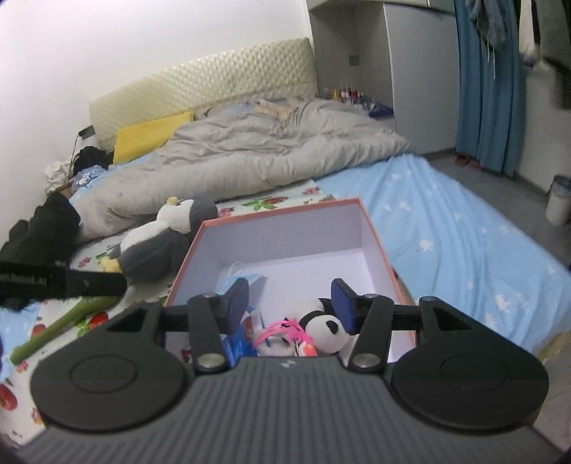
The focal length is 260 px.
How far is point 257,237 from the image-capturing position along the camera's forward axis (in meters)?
0.52

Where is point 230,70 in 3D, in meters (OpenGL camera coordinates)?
(-0.437, 1.105, -1.703)

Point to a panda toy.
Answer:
(327,330)

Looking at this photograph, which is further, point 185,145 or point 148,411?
point 185,145

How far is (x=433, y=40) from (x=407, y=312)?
220.4 cm

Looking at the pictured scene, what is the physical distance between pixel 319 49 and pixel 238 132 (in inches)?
50.78

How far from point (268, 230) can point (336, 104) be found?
1.01 meters

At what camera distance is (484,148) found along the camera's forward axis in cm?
167.8

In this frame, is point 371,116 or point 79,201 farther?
point 371,116

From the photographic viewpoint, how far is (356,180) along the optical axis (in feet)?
2.54

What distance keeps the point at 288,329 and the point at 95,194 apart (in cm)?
97.9

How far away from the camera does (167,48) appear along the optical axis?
1.56 m

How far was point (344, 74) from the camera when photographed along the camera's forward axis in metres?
1.91

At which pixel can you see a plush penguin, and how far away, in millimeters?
[161,243], 521 millimeters

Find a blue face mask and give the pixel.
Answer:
(234,279)

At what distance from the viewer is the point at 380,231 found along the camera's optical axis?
56.9 cm

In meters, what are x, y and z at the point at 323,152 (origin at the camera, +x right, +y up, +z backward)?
(0.107, 0.217, -0.823)

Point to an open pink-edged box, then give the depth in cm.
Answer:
(282,246), 53.4 cm

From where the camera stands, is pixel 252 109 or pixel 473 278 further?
pixel 252 109

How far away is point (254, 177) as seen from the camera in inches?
30.33

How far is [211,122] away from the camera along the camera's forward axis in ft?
3.79
